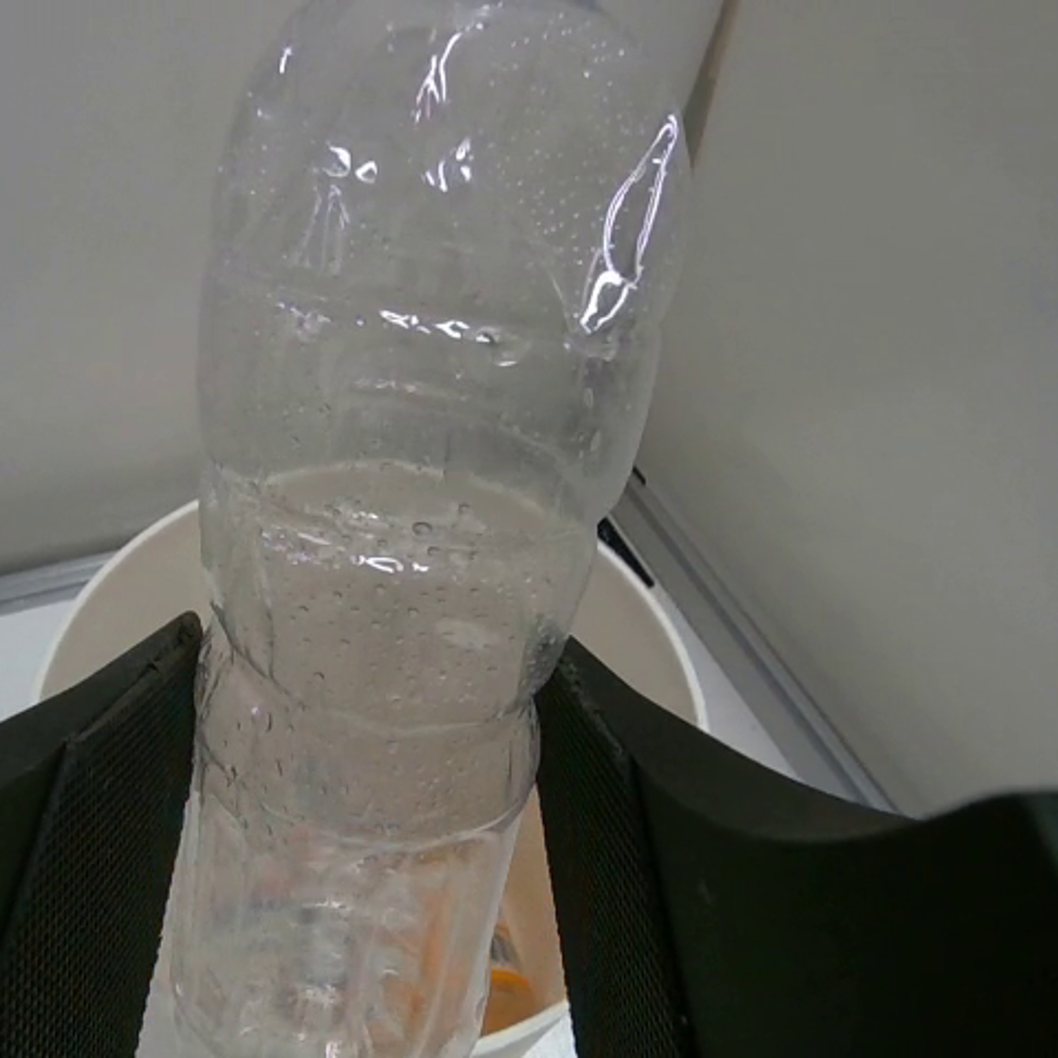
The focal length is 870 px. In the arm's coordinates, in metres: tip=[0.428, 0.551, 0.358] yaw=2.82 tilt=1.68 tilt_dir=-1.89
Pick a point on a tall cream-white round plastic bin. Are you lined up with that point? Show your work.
Tall cream-white round plastic bin: at (146, 585)
Going straight down, the gripper lands at: (367, 638)
Offset right in the picture ≈ -0.074 m
Offset up in the picture ≈ 0.096 m
Picture right, in the arm's axes = (cos(yaw), sin(yaw)) = (cos(2.82), sin(2.82)) = (-0.949, 0.316)
Picture up, in the arm's axes = (-sin(yaw), cos(yaw)) = (-0.316, -0.949)
Move = offset right · picture right + offset up · picture up = -0.074 · (-0.949, 0.316) + 0.096 · (-0.316, -0.949) = (0.040, -0.114) m
Target = tip + move = (0.428, 0.551) + (0.040, -0.114) = (0.468, 0.437) m
Length of the move = √(0.040² + (-0.114)²) = 0.121 m
Lined up (within 0.02 m)? 0.121 ≥ 0.02, so no
